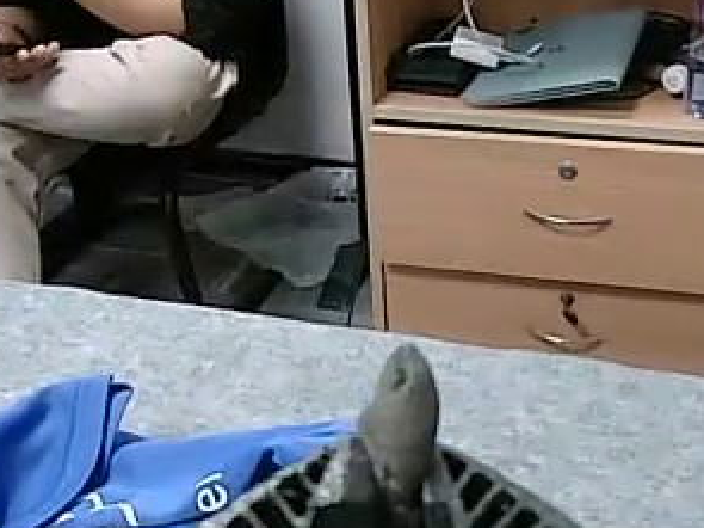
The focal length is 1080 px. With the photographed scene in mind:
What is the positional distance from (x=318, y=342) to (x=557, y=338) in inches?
29.53

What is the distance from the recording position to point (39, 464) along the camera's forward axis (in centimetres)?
59.7

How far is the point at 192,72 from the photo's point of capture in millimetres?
1526

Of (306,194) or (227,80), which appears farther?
(306,194)

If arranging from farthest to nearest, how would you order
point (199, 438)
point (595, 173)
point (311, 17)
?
point (311, 17), point (595, 173), point (199, 438)

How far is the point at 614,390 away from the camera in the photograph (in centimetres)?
61.5

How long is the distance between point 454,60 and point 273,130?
0.747 meters

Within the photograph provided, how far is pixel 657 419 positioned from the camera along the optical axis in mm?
587

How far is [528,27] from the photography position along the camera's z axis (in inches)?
56.34

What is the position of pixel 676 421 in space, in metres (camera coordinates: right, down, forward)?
(0.178, 0.086, 0.583)

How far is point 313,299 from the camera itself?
1.856 m

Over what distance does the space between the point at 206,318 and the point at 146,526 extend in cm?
22.8

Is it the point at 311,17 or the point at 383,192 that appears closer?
the point at 383,192

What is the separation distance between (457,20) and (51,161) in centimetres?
61.4

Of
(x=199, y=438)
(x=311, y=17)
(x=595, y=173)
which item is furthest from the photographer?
(x=311, y=17)

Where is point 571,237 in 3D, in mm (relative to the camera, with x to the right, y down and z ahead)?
(269, -32, 1311)

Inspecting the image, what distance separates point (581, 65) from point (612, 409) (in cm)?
78.9

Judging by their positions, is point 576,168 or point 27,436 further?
point 576,168

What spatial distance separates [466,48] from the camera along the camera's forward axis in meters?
1.375

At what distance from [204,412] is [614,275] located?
0.782m

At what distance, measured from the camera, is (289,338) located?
719mm

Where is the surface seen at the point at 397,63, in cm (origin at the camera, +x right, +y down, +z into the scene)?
(5.8, -25.7, 139.0)

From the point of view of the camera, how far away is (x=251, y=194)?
2.219m
